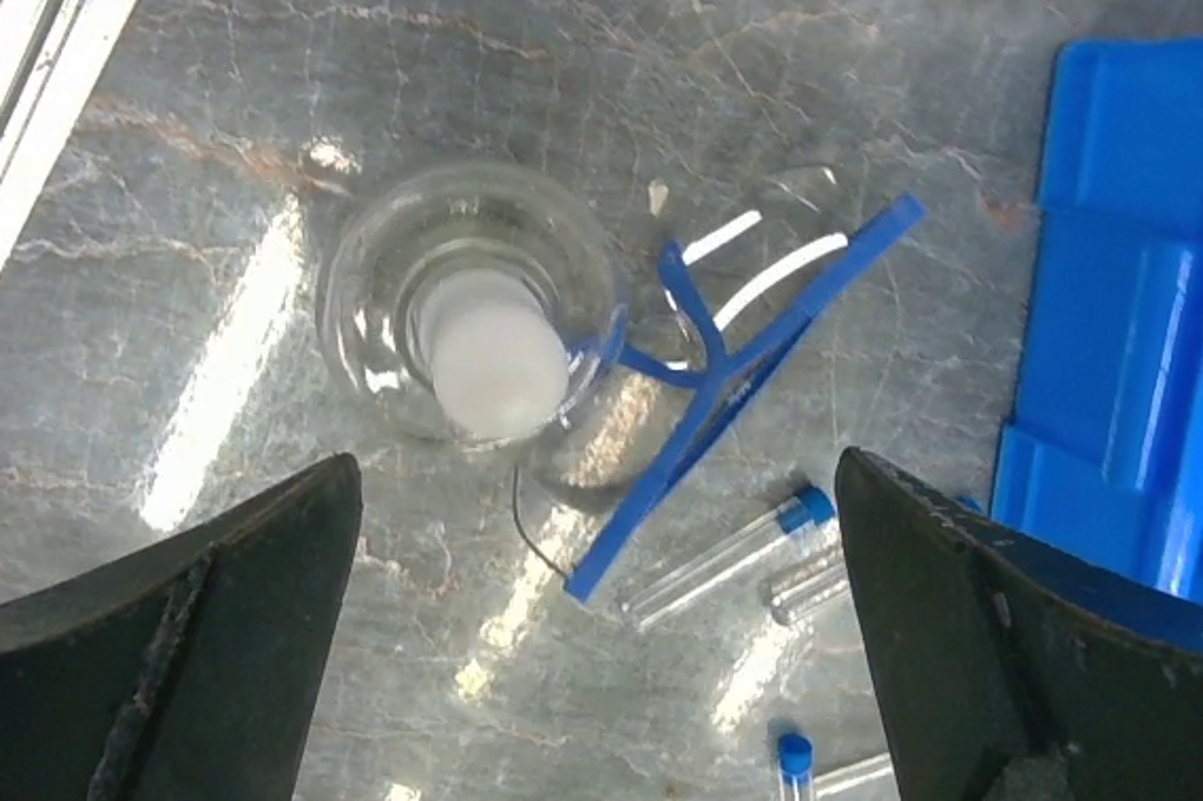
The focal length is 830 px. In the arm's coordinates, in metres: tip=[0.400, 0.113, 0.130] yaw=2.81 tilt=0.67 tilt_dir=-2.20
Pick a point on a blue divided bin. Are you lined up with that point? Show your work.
Blue divided bin: pixel (1155, 170)
Spot straight below the gripper: (518, 334)
Error right in the image ~ 0.182 m
Error up in the image ~ 0.050 m
Image right, in the arm's axes = (cos(yaw), sin(yaw)) = (cos(2.81), sin(2.81)) = (-0.946, 0.326)
Image up, in the arm's axes = (-sin(yaw), cos(yaw)) = (-0.326, -0.946)
Move = error right * image right + error up * image up = 0.182 * (-0.946, 0.326) + 0.050 * (-0.326, -0.946) = (-0.188, 0.012) m
Target = tip + move = (0.400, 0.113) + (-0.188, 0.012) = (0.212, 0.125) m
Length of the move = sqrt((-0.188)**2 + 0.012**2) = 0.188 m
Lined up (within 0.02 m)? 0.188 >= 0.02, so no
